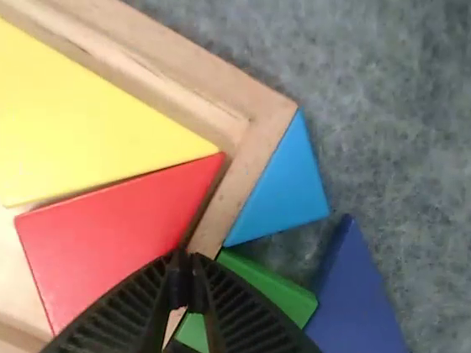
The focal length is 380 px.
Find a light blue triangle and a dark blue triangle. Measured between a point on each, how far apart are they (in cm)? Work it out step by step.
Light blue triangle: pixel (283, 189), depth ≈ 11.9 cm
Dark blue triangle: pixel (355, 302), depth ≈ 12.8 cm
Difference across the image ≈ 4.6 cm
Depth difference = 12.8 − 11.9 = 0.9 cm
Straight-line distance = √(difference across the image² + depth difference²) = √(4.6² + 0.9²) = 4.7 cm
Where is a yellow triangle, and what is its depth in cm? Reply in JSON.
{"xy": [66, 118], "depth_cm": 11.6}
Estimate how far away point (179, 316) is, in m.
0.129
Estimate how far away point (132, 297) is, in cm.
9.9
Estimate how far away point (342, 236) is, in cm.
12.6
